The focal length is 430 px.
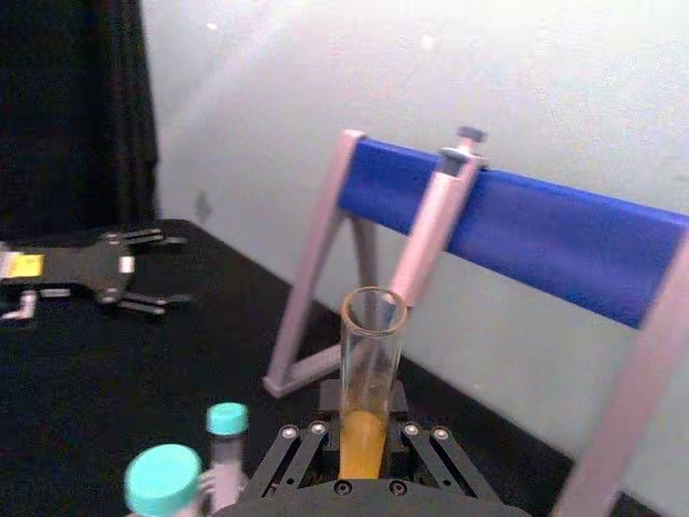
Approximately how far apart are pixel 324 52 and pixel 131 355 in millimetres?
432

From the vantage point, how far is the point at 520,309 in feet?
1.381

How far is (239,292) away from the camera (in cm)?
63.9

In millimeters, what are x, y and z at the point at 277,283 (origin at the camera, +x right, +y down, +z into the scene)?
(-103, 40, 679)

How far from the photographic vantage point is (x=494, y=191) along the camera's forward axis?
297 mm

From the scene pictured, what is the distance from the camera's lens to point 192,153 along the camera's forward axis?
83.3cm

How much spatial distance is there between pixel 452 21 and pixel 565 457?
0.438m

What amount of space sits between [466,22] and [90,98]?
2.596 feet

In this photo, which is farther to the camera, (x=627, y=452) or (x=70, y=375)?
(x=70, y=375)

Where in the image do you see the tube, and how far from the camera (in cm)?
[369,378], 11.8 cm

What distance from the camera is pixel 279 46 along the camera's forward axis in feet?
1.938

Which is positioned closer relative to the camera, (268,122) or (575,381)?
(575,381)

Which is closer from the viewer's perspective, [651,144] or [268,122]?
[651,144]

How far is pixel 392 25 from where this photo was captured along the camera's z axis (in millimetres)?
456

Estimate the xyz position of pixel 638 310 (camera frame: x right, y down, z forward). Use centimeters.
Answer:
(16.8, 2.9, 23.7)

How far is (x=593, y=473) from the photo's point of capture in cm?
24.6

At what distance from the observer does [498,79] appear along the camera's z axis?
1.275 ft

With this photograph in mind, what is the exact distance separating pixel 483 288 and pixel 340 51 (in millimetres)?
329
